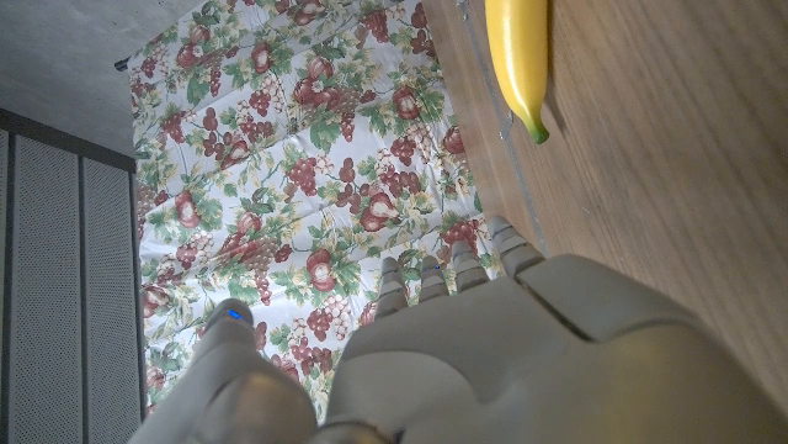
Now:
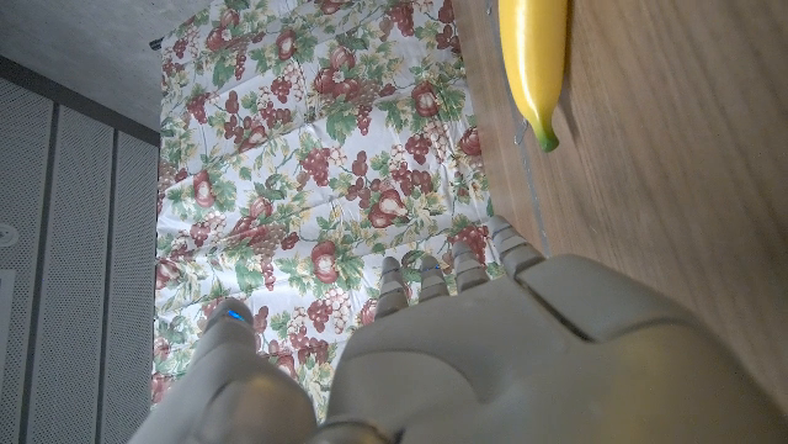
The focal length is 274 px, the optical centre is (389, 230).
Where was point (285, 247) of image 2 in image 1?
[278, 260]
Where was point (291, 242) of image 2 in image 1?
[284, 254]
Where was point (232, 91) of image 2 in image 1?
[209, 108]
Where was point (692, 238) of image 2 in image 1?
[676, 206]
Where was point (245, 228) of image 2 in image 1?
[235, 245]
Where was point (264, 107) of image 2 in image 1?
[244, 122]
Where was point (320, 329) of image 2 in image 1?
[322, 338]
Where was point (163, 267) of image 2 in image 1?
[150, 293]
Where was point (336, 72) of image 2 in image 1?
[315, 82]
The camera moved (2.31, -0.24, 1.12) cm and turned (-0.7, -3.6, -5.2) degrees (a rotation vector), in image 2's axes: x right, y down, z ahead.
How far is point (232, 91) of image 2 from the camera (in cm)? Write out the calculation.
In image 1: (209, 108)
Lens distortion: small, but non-square pixels can throw off triangulation
Depth ≈ 77.2 cm
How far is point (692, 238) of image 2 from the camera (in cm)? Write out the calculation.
In image 1: (676, 206)
Lens distortion: small
Without the rotation = (676, 206) rotated by (0.7, 3.6, 5.2) degrees = (716, 230)
Shift in x = 716 - 692 = 24 px
Pixels from centre = 716 - 389 = 327 px
Depth = (focal length · move right - pixels from centre · move ahead) / shift = (274 · 2.31 - 327 · 1.12) / 24 = (632.94 - 366.24) / 24 = 266.7 / 24 = 11.1 cm
